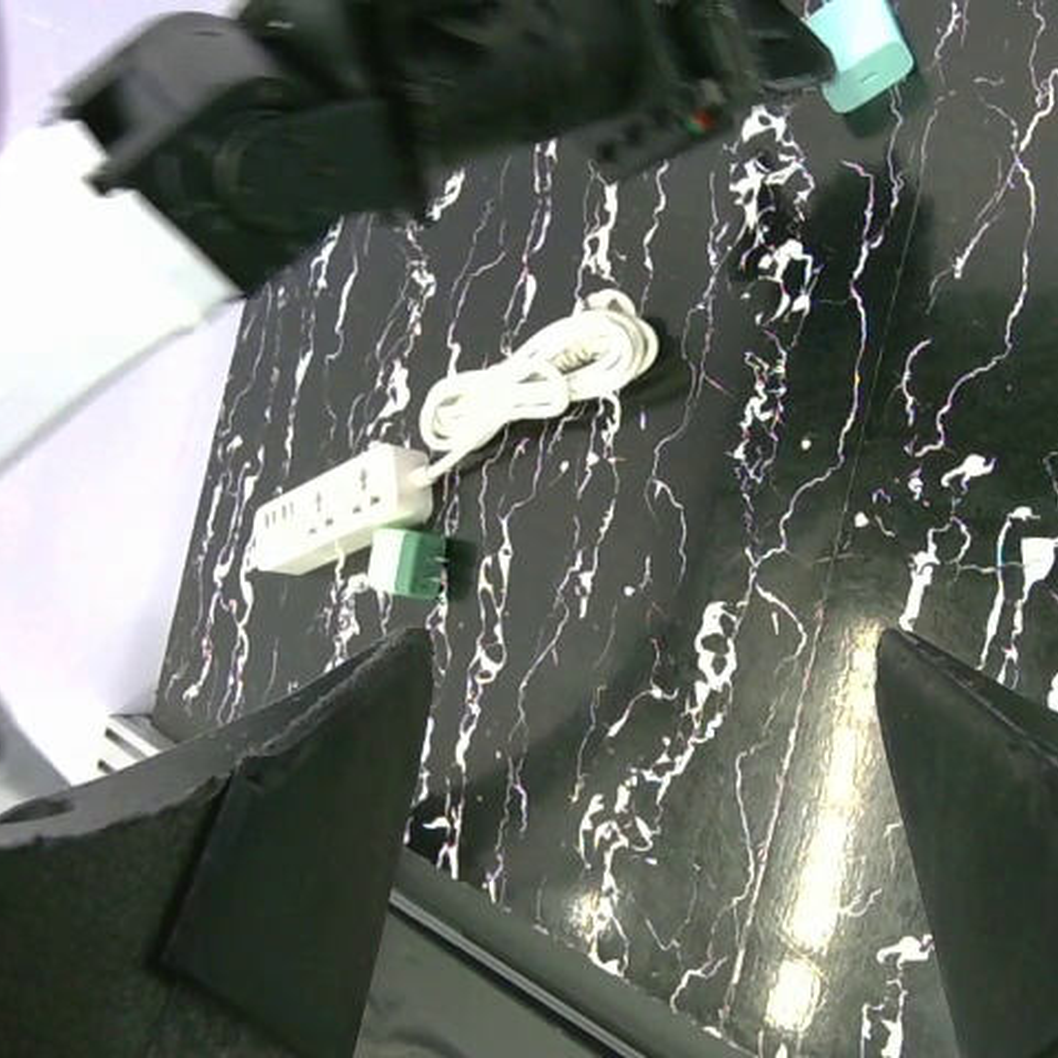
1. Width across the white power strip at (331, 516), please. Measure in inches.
I'd put it at 2.3 inches.
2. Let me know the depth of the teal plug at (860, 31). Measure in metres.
0.407 metres.
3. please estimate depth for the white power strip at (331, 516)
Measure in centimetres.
Roughly 58.8 centimetres.
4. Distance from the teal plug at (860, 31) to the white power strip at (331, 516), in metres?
Roughly 0.431 metres in a straight line.
